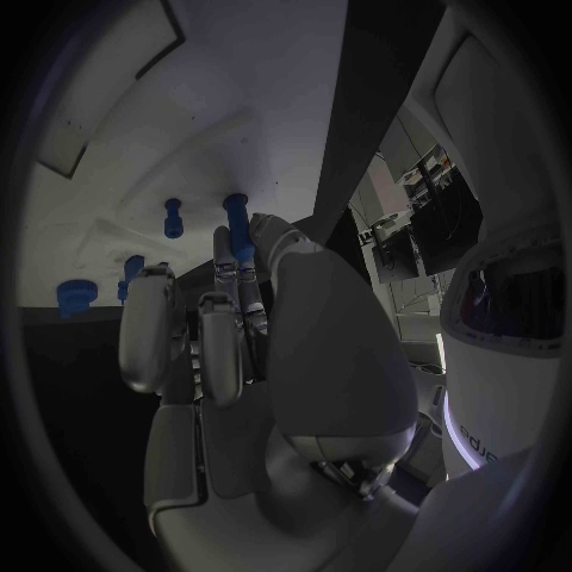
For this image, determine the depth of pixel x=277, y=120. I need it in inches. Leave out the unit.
3.1
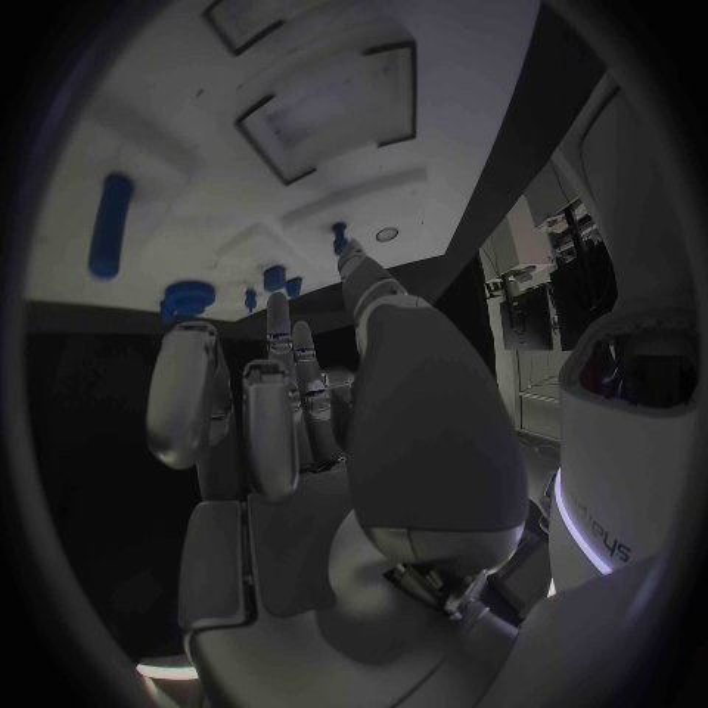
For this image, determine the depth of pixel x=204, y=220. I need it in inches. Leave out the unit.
4.1
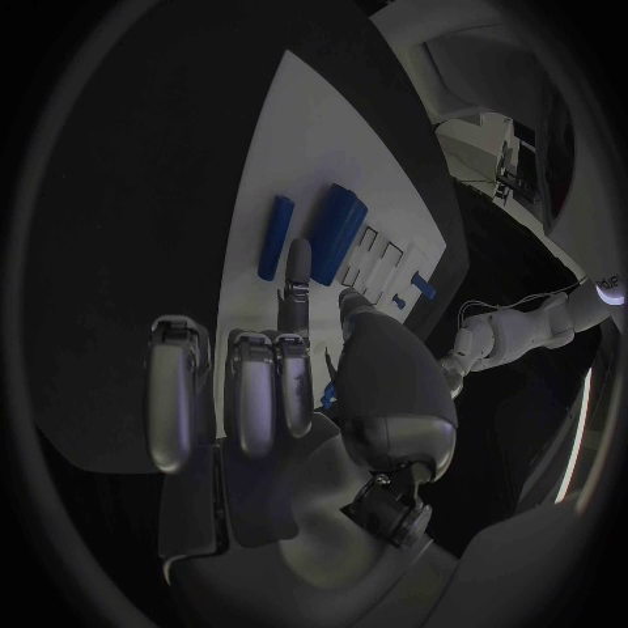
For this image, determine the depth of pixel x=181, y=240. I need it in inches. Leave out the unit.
3.9
